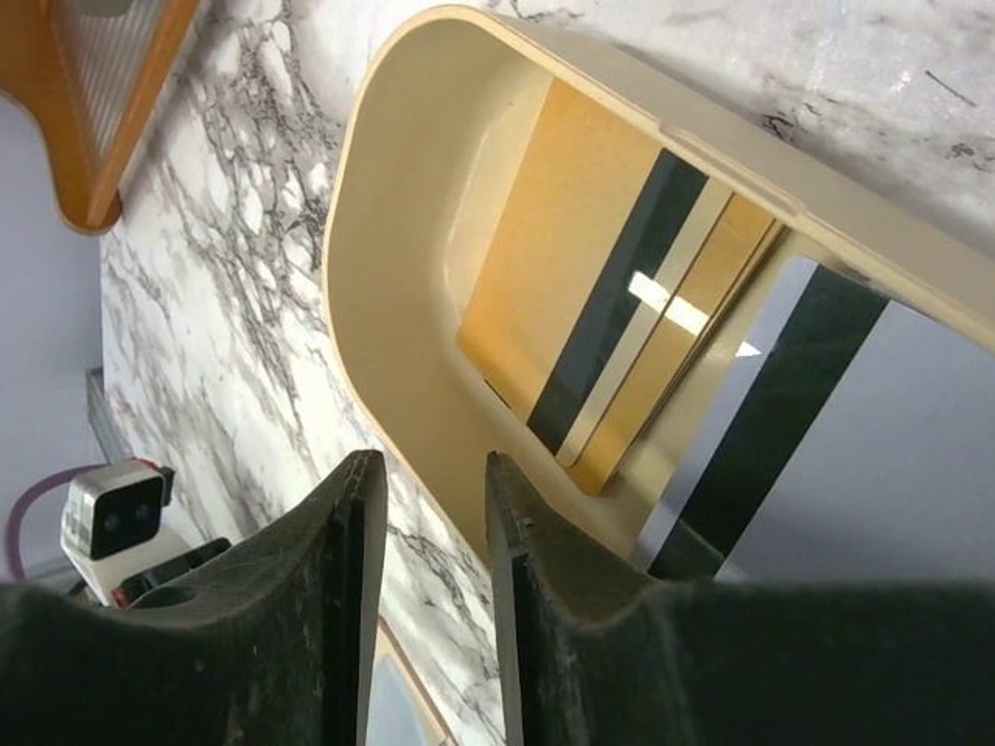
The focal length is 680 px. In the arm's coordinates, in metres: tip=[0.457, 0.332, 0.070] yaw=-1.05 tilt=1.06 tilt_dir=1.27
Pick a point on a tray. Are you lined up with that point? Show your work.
Tray: at (479, 140)
Where the gripper would land if lowered vertically: (559, 430)
Gap right in the picture ≈ -0.027 m
Gap up in the picture ≈ 0.074 m
Picture right, in the arm's axes = (cos(yaw), sin(yaw)) = (cos(-1.05), sin(-1.05)) = (0.498, -0.867)
Picture up, in the arm's axes = (-sin(yaw), cos(yaw)) = (0.867, 0.498)
Move = gap right × picture right + gap up × picture up = -0.027 × (0.498, -0.867) + 0.074 × (0.867, 0.498) = (0.051, 0.060) m
Goal = tip + move = (0.457, 0.332) + (0.051, 0.060) = (0.508, 0.392) m
Length of the move = √(0.051² + 0.060²) = 0.079 m
Lined up (within 0.02 m)? 0.079 ≥ 0.02, so no
